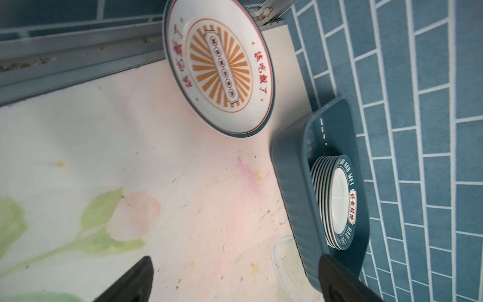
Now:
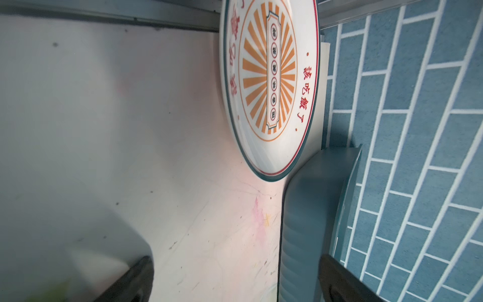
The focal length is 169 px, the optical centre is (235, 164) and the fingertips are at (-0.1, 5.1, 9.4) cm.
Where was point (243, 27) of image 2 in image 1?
[186, 48]
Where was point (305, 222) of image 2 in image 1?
[287, 167]
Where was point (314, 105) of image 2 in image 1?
[274, 77]
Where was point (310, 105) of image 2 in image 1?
[270, 78]
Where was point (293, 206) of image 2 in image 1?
[277, 160]
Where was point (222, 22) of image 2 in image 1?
[165, 52]
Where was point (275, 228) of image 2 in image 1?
[271, 182]
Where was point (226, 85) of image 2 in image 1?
[178, 82]
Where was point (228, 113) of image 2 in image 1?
[183, 96]
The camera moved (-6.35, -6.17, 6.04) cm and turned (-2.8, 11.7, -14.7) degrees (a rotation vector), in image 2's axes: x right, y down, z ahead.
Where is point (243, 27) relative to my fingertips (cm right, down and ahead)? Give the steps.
Match in image 1: (186, 48)
Lens distortion: small
With the camera's turn undone = (186, 48) rotated by (2.8, -11.7, 14.7) degrees = (180, 13)
Disparity in x = 180 - 243 = -63 px
Pixels from centre = 180 - 235 = -55 px
Depth = (focal length * move right - pixels from centre * move ahead) / disparity = (169 * (-6.35) - (-55) * 6.04) / (-63) = (-1073.15 - (-332.2)) / (-63) = -740.95 / (-63) = 11.8 cm
Right of the camera ~ 0.6 cm
Down from the camera ~ -9.0 cm
Offset = (right, down, depth) - fingertips = (0.6, -9.0, 11.8) - (-0.1, 5.1, 9.4) = (0.7, -14.1, 2.4) cm
Between the fingers? no
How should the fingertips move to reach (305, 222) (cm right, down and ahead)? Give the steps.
Match in image 1: (287, 167)
Lens distortion: small
With the camera's turn undone = (287, 167) rotated by (2.8, -11.7, 14.7) degrees = (250, 167)
Disparity in x = 250 - 305 = -55 px
Pixels from centre = 250 - 235 = 15 px
Depth = (focal length * move right - pixels from centre * move ahead) / disparity = (169 * (-6.35) - 15 * 6.04) / (-55) = (-1073.15 - 90.6) / (-55) = -1163.75 / (-55) = 21.2 cm
Right of the camera ~ 8.8 cm
Down from the camera ~ 6.7 cm
Offset = (right, down, depth) - fingertips = (8.8, 6.7, 21.2) - (-0.1, 5.1, 9.4) = (8.9, 1.6, 11.8) cm
Between the fingers? no
